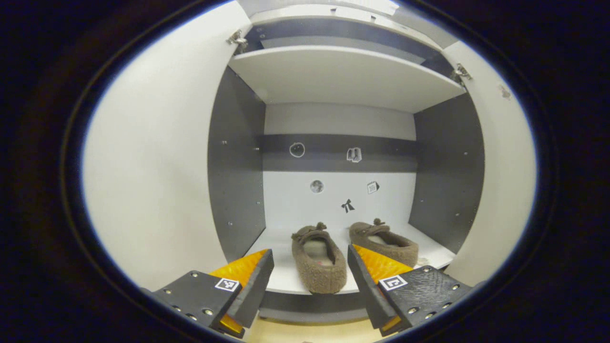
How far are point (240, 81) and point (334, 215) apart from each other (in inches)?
19.31

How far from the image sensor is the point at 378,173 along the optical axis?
443 mm

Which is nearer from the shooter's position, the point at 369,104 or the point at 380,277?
the point at 380,277

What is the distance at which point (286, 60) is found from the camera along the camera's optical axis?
21.2 centimetres

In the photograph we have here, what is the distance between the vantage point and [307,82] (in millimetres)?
303

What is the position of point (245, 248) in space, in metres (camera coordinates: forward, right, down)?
(0.302, -0.145, 0.202)

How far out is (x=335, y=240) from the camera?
38.8 centimetres

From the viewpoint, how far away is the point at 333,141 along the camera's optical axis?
439mm

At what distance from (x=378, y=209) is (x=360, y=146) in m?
0.238

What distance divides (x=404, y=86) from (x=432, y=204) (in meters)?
0.385

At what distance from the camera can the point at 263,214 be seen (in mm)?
451

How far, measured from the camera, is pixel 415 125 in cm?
42.0

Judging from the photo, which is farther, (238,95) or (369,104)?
(369,104)

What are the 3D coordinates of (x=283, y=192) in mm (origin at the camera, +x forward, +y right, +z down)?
(458, -70, 66)

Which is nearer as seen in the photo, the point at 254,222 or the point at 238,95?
the point at 238,95

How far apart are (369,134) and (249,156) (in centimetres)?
35.6

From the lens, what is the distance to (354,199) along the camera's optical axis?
0.455 meters

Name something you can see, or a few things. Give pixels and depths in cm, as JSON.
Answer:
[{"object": "grey-and-white shoe cabinet", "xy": [343, 78], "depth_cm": 27.8}]
